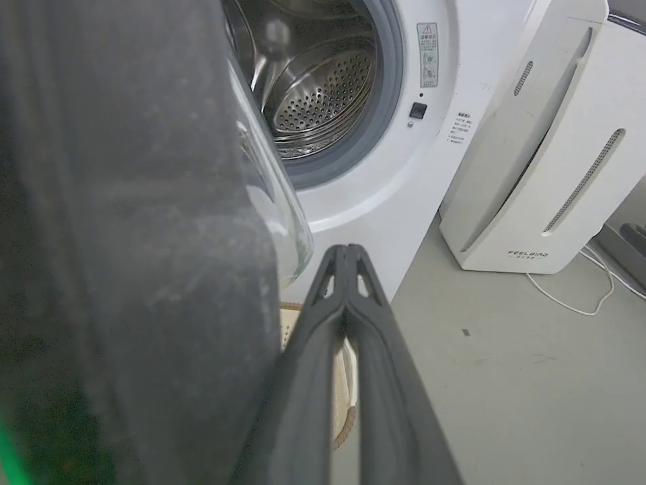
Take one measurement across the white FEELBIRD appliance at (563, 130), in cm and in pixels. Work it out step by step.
Actual span ≈ 39.5 cm
Endpoints: (502, 98), (643, 174)
Apparent span = √((643 − 502)² + (174 − 98)²) = 160 px
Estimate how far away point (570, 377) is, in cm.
77.0
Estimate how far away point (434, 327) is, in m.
0.800
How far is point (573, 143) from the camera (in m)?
0.714
